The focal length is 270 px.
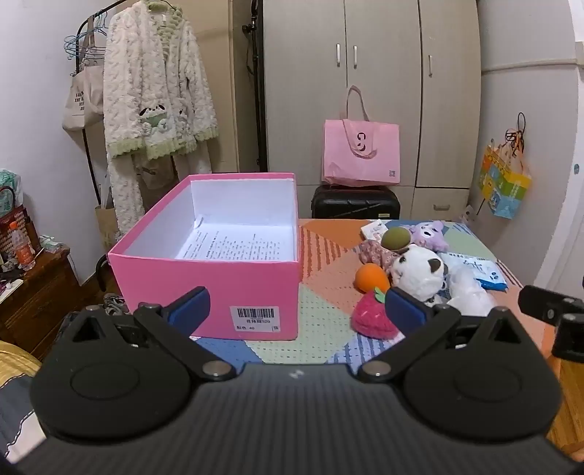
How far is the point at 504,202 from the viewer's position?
80.8cm

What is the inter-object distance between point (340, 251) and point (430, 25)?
3.825 feet

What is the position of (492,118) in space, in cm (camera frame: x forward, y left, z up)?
(96.2, -93.4, 50.4)

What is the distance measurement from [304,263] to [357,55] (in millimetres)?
979

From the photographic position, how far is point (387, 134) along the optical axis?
3.376 ft

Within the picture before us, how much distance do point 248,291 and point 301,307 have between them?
108 millimetres

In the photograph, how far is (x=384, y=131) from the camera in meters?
1.031

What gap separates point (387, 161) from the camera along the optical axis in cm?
103.2

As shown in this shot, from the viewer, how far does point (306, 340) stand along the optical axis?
0.289 meters

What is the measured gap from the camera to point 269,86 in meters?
1.043

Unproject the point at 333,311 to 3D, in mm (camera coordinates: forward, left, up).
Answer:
(332, -49, -108)

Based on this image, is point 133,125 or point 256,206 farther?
point 133,125

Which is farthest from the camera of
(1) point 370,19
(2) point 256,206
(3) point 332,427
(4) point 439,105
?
(4) point 439,105

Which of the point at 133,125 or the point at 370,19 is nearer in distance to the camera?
the point at 133,125

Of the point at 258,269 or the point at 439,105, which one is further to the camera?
the point at 439,105

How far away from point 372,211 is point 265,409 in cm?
103.9

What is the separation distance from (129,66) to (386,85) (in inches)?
39.78

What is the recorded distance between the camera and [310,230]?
53.0 cm

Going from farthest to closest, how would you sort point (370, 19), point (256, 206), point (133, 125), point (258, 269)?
point (370, 19), point (133, 125), point (256, 206), point (258, 269)

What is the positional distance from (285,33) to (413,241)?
99.9cm

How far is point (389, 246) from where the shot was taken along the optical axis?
0.399m

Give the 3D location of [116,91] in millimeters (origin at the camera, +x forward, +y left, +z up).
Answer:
(661, 577, 433)

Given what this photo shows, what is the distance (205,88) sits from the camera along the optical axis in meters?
1.034
